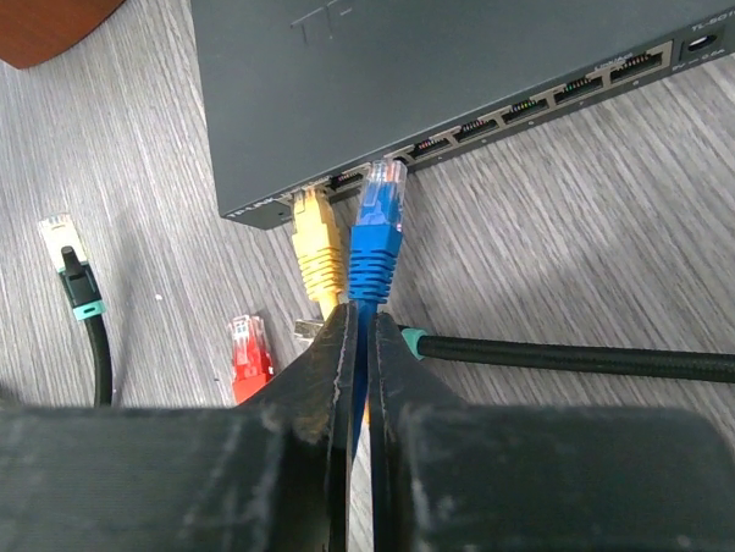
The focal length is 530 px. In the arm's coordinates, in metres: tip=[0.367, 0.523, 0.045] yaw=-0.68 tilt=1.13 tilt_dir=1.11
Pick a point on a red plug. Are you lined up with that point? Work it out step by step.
Red plug: at (254, 368)
Going straight down, the gripper lands at: (395, 326)
Error right in the image ≈ -0.050 m
Error up in the image ≈ -0.013 m
Image right, in the arm's axes = (cos(yaw), sin(yaw)) = (cos(-0.68), sin(-0.68)) = (0.778, -0.629)
Image up, in the arm's axes = (-sin(yaw), cos(yaw)) = (0.629, 0.778)
Move = error right × image right + error up × image up = -0.050 × (0.778, -0.629) + (-0.013) × (0.629, 0.778) = (-0.047, 0.021) m
New position = tip + move = (0.367, 0.523) + (-0.047, 0.021) = (0.320, 0.544) m
Length of the move = √((-0.047)² + 0.021²) = 0.051 m
Lined up (within 0.02 m)? 0.051 ≥ 0.02, so no
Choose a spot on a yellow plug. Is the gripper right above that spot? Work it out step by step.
Yellow plug: at (315, 239)
Going straight down, the gripper lands at: (395, 326)
Error right in the image ≈ -0.017 m
Error up in the image ≈ 0.025 m
Image right, in the arm's axes = (cos(yaw), sin(yaw)) = (cos(-0.68), sin(-0.68)) = (0.778, -0.629)
Image up, in the arm's axes = (-sin(yaw), cos(yaw)) = (0.629, 0.778)
Move = error right × image right + error up × image up = -0.017 × (0.778, -0.629) + 0.025 × (0.629, 0.778) = (0.002, 0.030) m
New position = tip + move = (0.367, 0.523) + (0.002, 0.030) = (0.369, 0.553) m
Length of the move = √(0.002² + 0.030²) = 0.030 m
Lined up (within 0.02 m)? 0.030 ≥ 0.02, so no
